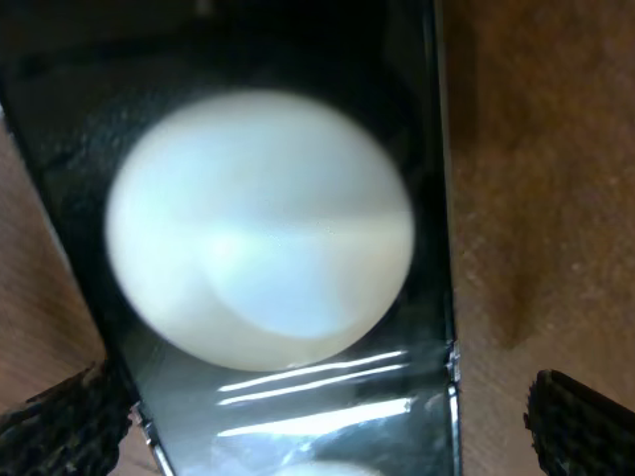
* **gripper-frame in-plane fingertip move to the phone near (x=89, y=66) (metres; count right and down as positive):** [-0.041, -0.067]
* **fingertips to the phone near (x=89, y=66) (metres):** 0.079
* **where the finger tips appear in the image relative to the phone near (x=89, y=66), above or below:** below
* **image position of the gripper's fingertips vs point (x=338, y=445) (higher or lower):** higher
